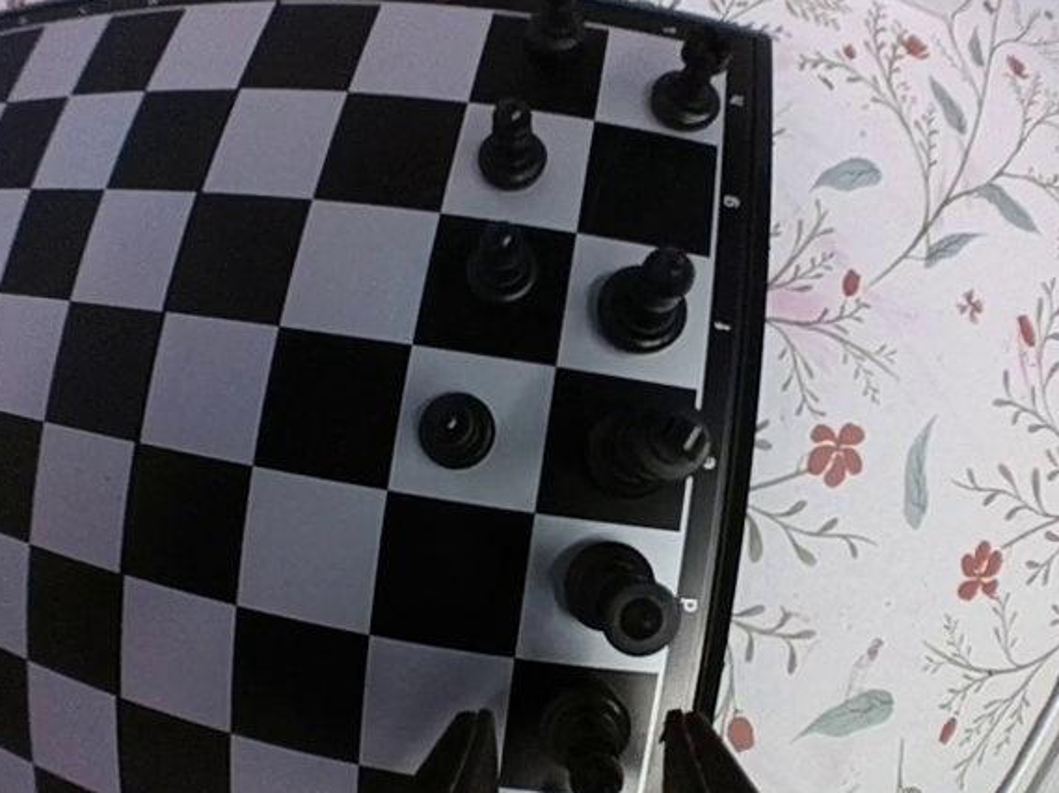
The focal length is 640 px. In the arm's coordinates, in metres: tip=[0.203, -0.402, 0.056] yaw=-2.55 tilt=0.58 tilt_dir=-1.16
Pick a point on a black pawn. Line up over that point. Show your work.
Black pawn: at (512, 157)
Where the gripper would land: (562, 682)
Gap right in the picture ≈ -0.012 m
Gap up in the picture ≈ 0.114 m
Picture right, in the arm's axes = (cos(yaw), sin(yaw)) = (cos(-2.55), sin(-2.55)) = (-0.830, -0.558)
Picture up, in the arm's axes = (-sin(yaw), cos(yaw)) = (0.558, -0.830)
Move = gap right · picture right + gap up · picture up = -0.012 · (-0.830, -0.558) + 0.114 · (0.558, -0.830) = (0.074, -0.088) m
Goal = tip + move = (0.203, -0.402) + (0.074, -0.088) = (0.277, -0.490) m
Length of the move = √(0.074² + (-0.088)²) = 0.115 m
Lined up already (within 0.02 m)? 0.115 ≥ 0.02, so no
